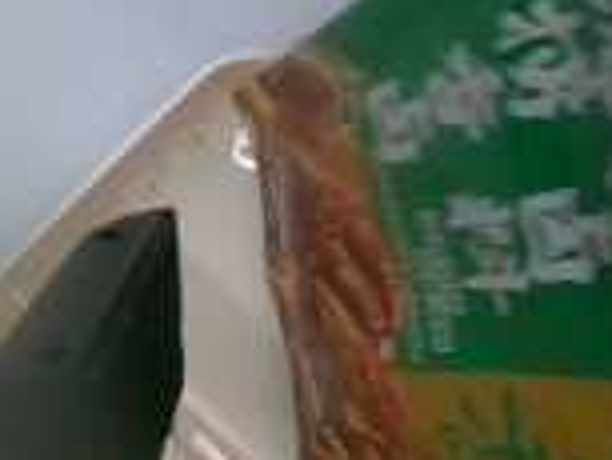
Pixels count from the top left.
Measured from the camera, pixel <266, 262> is 33 centimetres away.
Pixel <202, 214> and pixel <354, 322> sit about 10 centimetres from each other.
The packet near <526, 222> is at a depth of 18 centimetres.
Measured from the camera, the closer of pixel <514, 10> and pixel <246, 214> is pixel <514, 10>.
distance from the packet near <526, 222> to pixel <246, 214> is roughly 17 centimetres
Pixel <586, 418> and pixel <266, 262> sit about 18 centimetres from each other.
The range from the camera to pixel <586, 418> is 17 centimetres.
